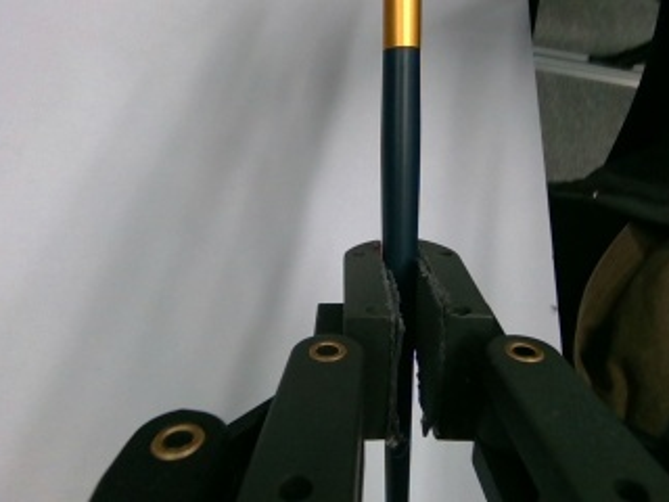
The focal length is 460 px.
sensor-to-surface at (61, 191) distance: 21.5cm.
point-to-point distance the surface at (61, 191)–the brush seen at (400, 157): 18.6cm.
the brush seen at (400, 157) depth (from camera): 9.2cm.
range to the surface at (506, 477): 6.6cm.
